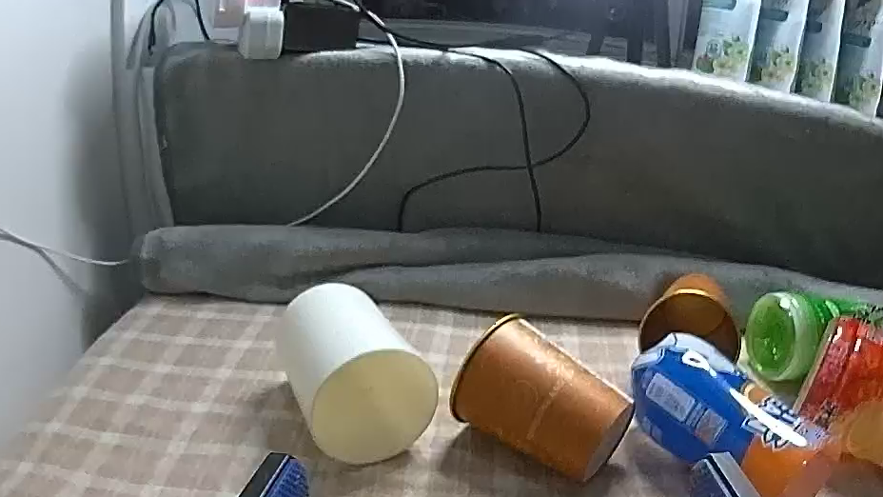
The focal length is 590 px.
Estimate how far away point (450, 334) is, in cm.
43.7
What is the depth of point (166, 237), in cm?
43.4
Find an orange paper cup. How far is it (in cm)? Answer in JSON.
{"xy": [540, 409], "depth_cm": 29.8}
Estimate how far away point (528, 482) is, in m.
0.311
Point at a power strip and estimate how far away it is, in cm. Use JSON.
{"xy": [284, 19], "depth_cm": 40.8}
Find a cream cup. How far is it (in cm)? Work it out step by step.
Pixel: (360, 386)
Edges: (302, 416), (398, 332)
Span in pixels = √((398 − 302)² + (416 − 332)²) = 128 px
Real span ≈ 6.6 cm
Distance from the camera = focal length × real span / span in pixels = 590 × 6.6 / 128 = 30.4 cm
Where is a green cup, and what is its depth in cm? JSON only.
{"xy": [797, 333], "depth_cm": 37.6}
